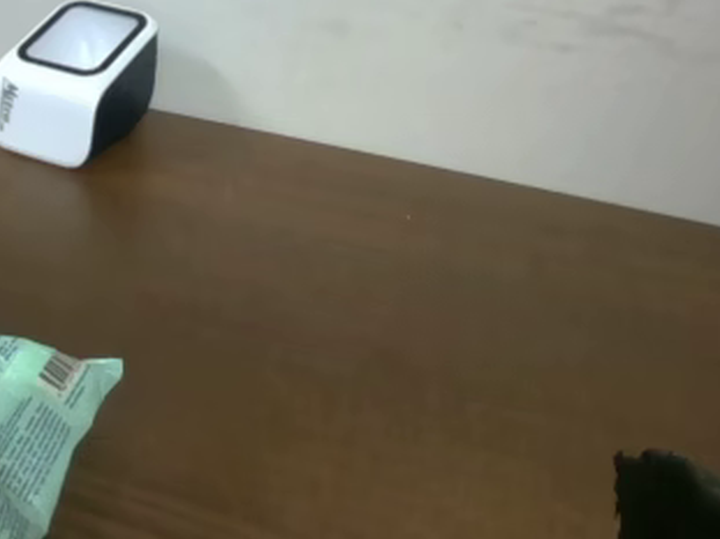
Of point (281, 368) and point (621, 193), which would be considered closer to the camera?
point (281, 368)

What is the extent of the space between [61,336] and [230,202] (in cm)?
18.1

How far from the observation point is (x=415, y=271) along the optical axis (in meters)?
0.484

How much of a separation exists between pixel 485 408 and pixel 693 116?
32.6cm

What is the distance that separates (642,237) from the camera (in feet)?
1.927

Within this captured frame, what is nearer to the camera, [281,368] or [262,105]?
[281,368]

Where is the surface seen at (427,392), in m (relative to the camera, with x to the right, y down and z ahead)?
(0.031, 0.060, 0.391)

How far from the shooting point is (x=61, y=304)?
0.384 metres

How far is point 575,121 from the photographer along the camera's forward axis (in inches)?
23.57

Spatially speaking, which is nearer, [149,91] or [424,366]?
[424,366]

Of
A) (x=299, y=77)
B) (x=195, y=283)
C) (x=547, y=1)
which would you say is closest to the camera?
(x=195, y=283)

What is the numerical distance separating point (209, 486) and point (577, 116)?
41.9 centimetres

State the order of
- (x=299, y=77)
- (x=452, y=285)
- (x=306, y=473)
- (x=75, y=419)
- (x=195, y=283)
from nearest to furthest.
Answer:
1. (x=75, y=419)
2. (x=306, y=473)
3. (x=195, y=283)
4. (x=452, y=285)
5. (x=299, y=77)

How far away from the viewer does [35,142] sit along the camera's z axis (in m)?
0.502

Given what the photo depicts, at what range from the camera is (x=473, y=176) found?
0.627 metres

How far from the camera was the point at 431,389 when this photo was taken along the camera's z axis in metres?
0.392

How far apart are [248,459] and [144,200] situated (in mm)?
231

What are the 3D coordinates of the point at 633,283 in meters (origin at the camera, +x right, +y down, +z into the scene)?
(0.175, 0.008, 0.527)

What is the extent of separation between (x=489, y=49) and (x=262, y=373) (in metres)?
0.330

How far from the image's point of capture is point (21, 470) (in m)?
0.260

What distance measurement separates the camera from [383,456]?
34.6 cm

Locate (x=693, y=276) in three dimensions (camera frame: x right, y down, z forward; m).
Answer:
(0.222, 0.003, 0.553)

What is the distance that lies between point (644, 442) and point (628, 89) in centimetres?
29.4
